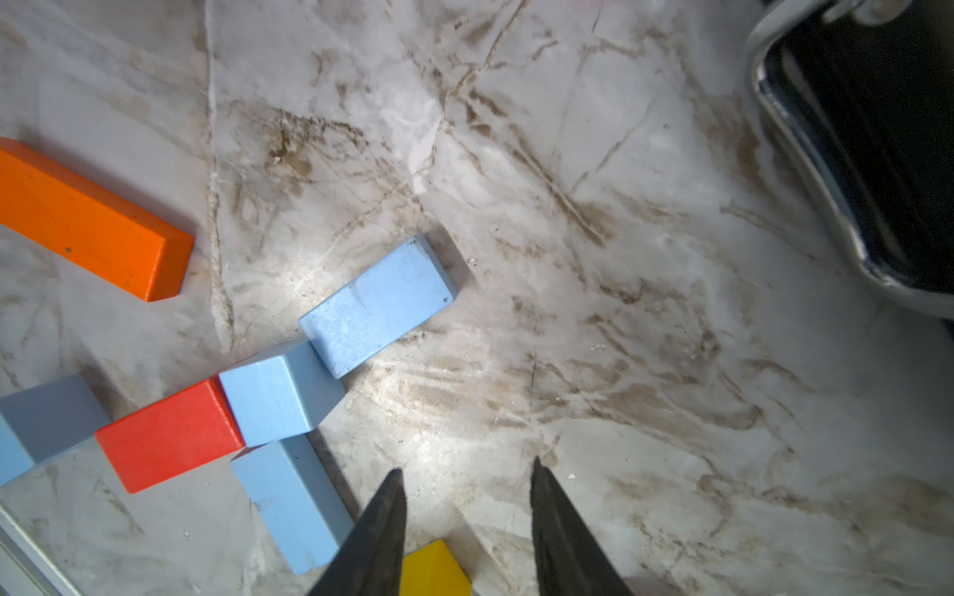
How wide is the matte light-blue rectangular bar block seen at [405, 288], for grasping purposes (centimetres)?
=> 2.8 centimeters.
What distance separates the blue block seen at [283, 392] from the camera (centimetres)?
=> 12.6 centimeters.
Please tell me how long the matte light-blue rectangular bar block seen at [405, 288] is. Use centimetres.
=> 6.2 centimeters.
